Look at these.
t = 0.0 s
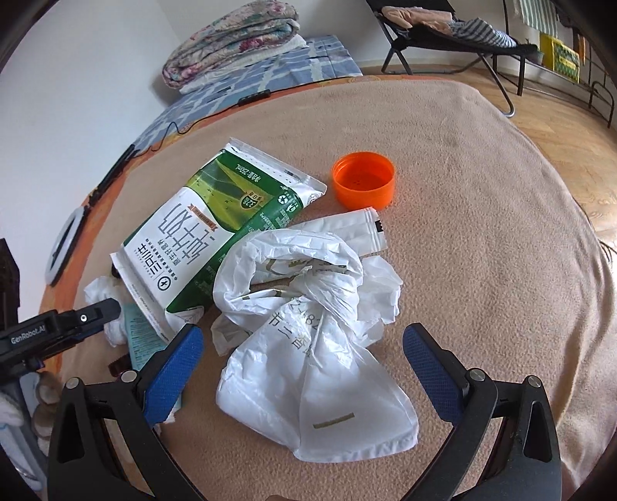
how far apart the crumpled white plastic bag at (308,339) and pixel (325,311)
0.5 inches
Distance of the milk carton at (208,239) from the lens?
5.3 inches
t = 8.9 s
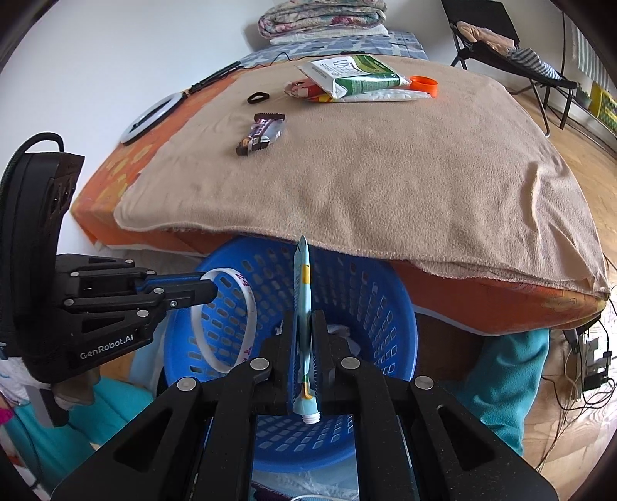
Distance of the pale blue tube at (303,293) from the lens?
4.9 inches
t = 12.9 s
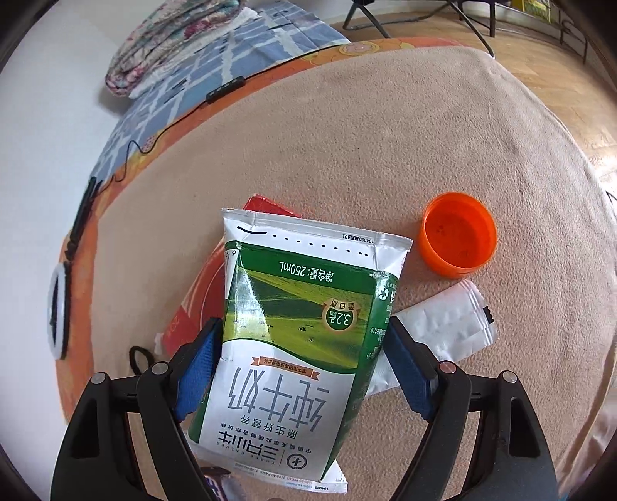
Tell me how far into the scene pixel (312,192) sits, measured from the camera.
6.6 inches
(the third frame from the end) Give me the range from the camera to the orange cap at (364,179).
7.0 inches
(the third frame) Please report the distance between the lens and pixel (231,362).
3.6 inches
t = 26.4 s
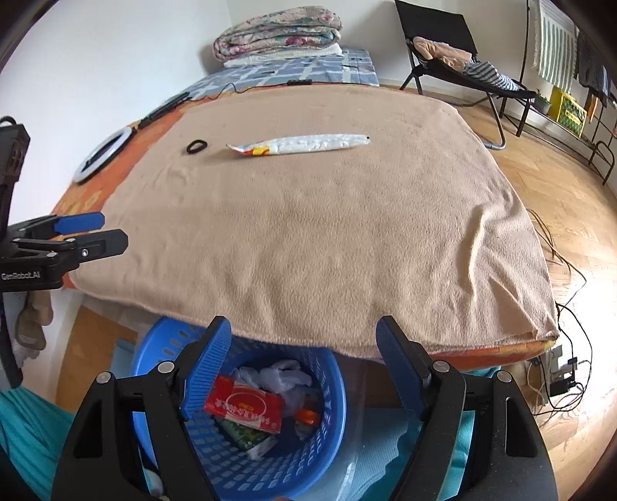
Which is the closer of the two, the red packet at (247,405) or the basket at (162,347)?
The basket
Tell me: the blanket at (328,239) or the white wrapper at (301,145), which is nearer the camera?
The blanket
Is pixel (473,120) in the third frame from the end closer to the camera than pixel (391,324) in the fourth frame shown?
Nope
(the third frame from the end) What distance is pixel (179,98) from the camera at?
20.8 inches
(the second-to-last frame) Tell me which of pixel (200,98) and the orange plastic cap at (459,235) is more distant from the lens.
Pixel (200,98)
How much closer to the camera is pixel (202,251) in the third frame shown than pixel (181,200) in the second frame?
2.1 inches
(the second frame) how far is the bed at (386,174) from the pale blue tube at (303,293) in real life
5.3 inches
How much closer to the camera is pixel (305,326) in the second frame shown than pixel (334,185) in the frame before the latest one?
1.9 inches
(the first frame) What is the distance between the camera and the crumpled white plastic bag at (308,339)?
3.7 inches
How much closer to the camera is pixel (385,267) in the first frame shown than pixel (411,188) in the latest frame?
5.3 inches
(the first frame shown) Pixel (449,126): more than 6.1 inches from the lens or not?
Yep
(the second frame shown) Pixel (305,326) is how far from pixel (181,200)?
8.3 inches
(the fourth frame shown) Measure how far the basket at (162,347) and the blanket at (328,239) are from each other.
9.7 inches
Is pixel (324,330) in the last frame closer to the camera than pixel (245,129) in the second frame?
Yep
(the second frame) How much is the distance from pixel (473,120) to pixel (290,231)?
11.5 inches
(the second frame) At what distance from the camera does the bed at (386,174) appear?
7.5 inches
